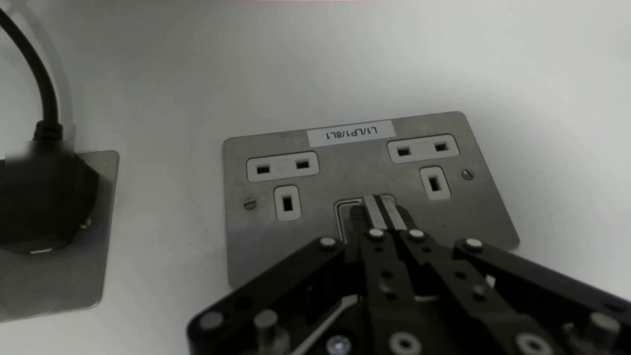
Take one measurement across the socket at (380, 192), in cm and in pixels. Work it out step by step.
True size ≈ 14.7 cm
Edge pixels: (225, 214), (492, 177)
Apparent size = √((492 − 225)² + (214 − 177)²) = 270 px
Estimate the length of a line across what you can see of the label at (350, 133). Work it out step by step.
True size ≈ 5.1 cm
Edge pixels: (308, 139), (393, 128)
Apparent size = √((393 − 308)² + (139 − 128)²) = 86 px
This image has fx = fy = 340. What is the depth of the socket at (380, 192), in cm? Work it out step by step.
Distance = focal length × true size ÷ apparent size = 340 × 14.7 ÷ 270 = 18.5 cm
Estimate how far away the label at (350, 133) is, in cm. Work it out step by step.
Distance = focal length × true size ÷ apparent size = 340 × 5.1 ÷ 86 = 20.2 cm
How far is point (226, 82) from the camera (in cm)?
21.8
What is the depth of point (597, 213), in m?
0.18
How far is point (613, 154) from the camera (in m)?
0.19
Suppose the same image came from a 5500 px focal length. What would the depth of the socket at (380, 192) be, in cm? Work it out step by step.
Distance = focal length × true size ÷ apparent size = 5500 × 14.7 ÷ 270 = 299.4 cm
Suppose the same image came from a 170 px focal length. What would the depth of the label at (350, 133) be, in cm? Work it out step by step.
Distance = focal length × true size ÷ apparent size = 170 × 5.1 ÷ 86 = 10.1 cm
